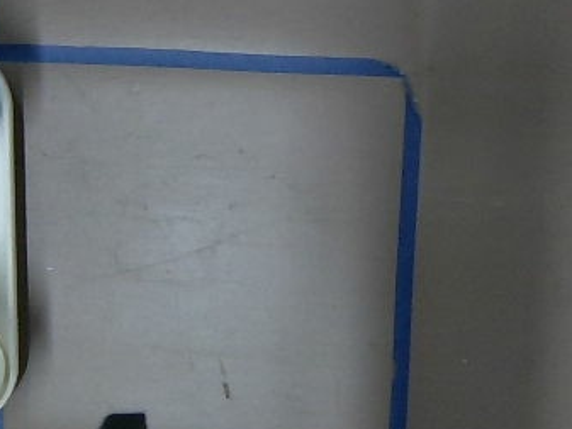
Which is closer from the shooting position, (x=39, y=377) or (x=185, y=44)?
(x=185, y=44)

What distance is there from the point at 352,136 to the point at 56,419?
9.76 inches

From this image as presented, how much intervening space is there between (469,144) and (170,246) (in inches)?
7.14

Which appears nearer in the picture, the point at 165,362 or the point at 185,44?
the point at 185,44

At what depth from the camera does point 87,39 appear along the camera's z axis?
0.44 m

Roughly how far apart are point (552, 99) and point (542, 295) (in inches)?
4.49

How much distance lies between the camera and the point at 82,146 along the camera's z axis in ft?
1.50

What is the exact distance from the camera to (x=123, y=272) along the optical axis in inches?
18.54

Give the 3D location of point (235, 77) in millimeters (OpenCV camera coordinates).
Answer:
(-29, -77, 438)

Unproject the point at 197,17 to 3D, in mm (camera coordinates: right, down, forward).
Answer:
(-49, -109, 433)

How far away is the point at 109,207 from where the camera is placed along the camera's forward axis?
46.3 centimetres

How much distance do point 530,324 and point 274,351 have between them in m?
0.15

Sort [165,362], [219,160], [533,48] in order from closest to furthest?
[533,48] → [219,160] → [165,362]

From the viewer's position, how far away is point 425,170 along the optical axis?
442 millimetres

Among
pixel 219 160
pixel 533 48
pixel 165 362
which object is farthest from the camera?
pixel 165 362

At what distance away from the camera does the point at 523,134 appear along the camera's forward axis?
1.418ft

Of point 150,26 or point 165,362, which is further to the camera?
point 165,362

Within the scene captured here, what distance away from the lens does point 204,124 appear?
0.45 m

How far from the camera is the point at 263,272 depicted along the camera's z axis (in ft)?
1.52

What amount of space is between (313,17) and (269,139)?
73 millimetres

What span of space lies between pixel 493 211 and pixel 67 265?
24.9cm

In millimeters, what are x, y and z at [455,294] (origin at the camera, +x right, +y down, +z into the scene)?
(98, 46, 456)

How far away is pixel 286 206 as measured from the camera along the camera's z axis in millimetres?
453
